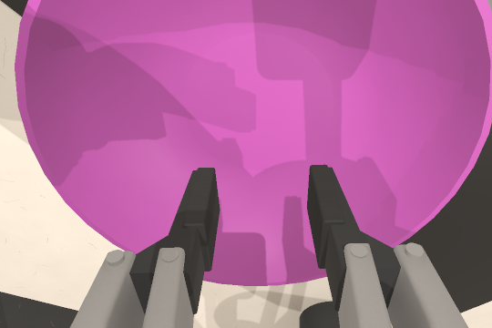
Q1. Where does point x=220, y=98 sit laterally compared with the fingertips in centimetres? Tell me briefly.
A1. My estimate is 2.1 cm left.

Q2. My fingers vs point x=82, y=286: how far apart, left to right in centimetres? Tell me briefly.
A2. It's 14.2 cm left.

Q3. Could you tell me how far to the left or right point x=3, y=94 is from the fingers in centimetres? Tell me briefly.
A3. Around 13.0 cm left.

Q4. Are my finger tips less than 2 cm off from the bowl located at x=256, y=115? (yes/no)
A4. No.

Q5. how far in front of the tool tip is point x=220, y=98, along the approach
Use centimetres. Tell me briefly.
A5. About 4.7 cm along the axis.

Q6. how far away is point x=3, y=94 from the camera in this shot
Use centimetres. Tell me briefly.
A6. Approximately 16.6 cm.

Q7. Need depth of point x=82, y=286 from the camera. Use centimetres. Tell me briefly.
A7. Maybe 26.3 cm.

